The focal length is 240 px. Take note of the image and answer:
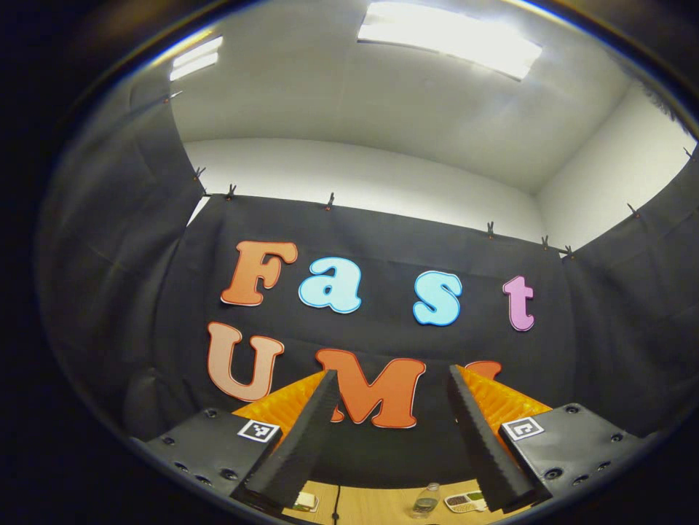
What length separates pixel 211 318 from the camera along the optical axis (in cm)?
74.6

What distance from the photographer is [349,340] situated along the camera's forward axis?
71.1cm

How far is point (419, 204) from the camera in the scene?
5.539 feet

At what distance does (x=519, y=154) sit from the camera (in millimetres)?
1572

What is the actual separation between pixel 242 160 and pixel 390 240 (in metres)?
1.84

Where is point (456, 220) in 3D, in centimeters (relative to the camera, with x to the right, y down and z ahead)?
(82.1, -37.5, 163.8)

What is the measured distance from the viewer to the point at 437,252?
2.878ft

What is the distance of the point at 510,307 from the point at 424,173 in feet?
5.21

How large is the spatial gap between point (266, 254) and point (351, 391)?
0.63 meters

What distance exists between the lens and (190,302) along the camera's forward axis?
759 mm

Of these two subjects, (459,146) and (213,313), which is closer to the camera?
(213,313)

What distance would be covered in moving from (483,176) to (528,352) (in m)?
2.07

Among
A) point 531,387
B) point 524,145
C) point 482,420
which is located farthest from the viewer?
point 524,145

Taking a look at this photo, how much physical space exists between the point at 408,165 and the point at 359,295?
65.97 inches

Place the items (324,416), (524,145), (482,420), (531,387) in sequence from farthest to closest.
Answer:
(524,145)
(531,387)
(324,416)
(482,420)

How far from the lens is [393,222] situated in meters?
0.95

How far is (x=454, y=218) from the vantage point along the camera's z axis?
1649 mm

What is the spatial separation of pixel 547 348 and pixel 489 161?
200.8 cm

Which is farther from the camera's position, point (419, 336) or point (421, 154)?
point (421, 154)

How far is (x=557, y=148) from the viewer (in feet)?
4.21

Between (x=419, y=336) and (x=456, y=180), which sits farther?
(x=456, y=180)

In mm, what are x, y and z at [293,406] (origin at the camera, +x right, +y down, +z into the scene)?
(-32, 81, 94)

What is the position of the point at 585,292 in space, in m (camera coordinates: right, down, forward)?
(1.045, 0.155, 0.635)
